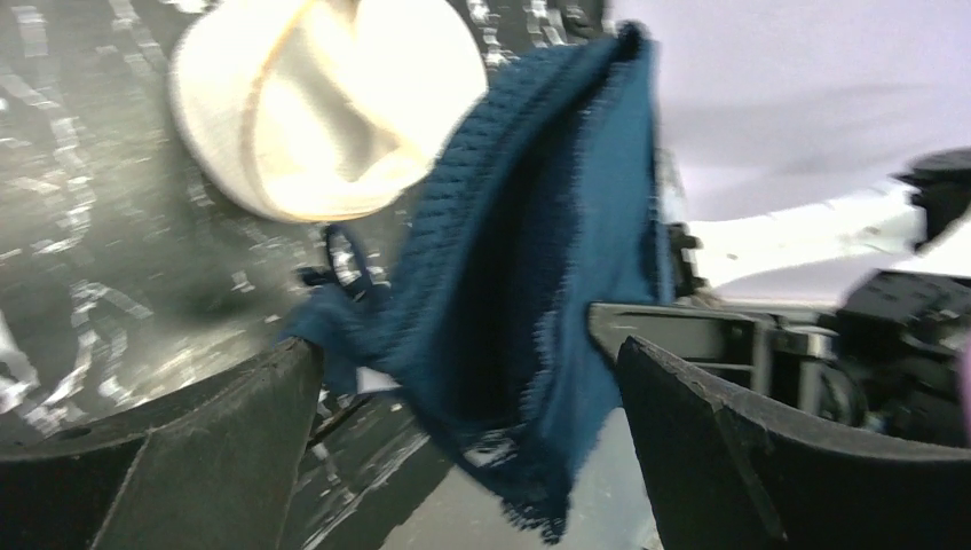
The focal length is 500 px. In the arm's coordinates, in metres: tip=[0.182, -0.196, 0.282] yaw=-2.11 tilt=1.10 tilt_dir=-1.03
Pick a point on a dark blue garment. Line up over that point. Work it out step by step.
Dark blue garment: pixel (537, 237)
Spot straight below the gripper: (468, 338)
Gap right in the image ≈ 0.004 m
Gap up in the image ≈ 0.029 m
Image right, in the arm's axes = (cos(yaw), sin(yaw)) = (cos(-2.11), sin(-2.11)) = (-0.513, -0.858)
Image up, in the arm's axes = (-sin(yaw), cos(yaw)) = (0.858, -0.513)
Move = gap right · image right + gap up · image up = 0.004 · (-0.513, -0.858) + 0.029 · (0.858, -0.513) = (0.023, -0.018) m
New position = tip + move = (0.182, -0.196) + (0.023, -0.018) = (0.205, -0.214) m
Distance to move = √(0.023² + (-0.018)²) = 0.029 m
Already lined up (within 0.02 m)? 0.029 ≥ 0.02, so no
